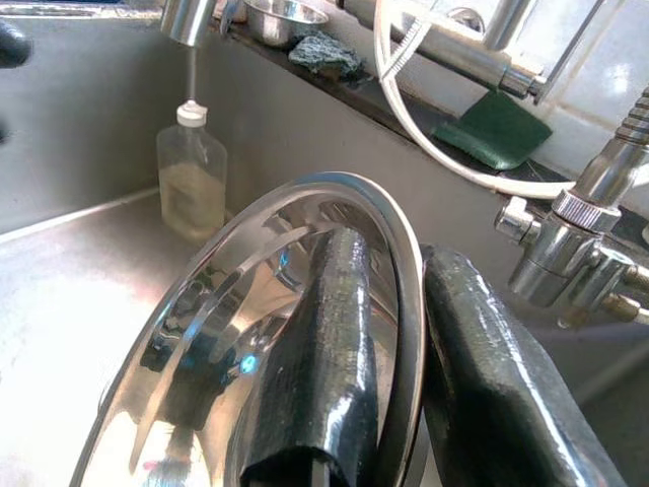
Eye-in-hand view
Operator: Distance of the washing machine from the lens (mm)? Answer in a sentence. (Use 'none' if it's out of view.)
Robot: none
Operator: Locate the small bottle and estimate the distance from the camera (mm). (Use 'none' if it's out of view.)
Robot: (x=194, y=168), 451 millimeters
